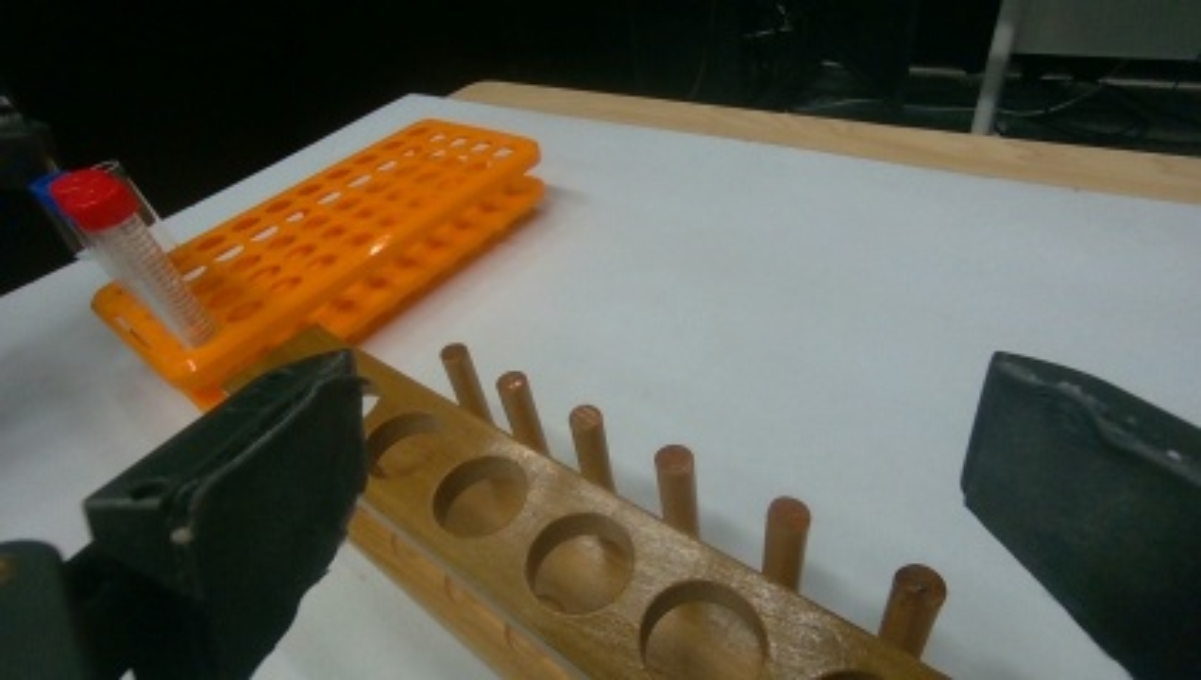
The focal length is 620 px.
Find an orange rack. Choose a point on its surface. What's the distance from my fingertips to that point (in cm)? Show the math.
Where the fingertips would meet: pixel (647, 386), depth ≈ 11.2 cm
Orange rack: pixel (338, 247), depth ≈ 32.8 cm
Ahead = object depth - fingertip depth = 32.8 - 11.2 = 21.6 cm
Right of the fingertips ≈ -14.8 cm
Down from the fingertips ≈ -5.8 cm
Total distance = √(ahead² + right² + down²) = √(21.6² + (-14.8)² + (-5.8)²) = 26.8 cm
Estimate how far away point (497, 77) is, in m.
1.633
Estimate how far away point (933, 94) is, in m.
1.845
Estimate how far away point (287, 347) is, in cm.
20.2
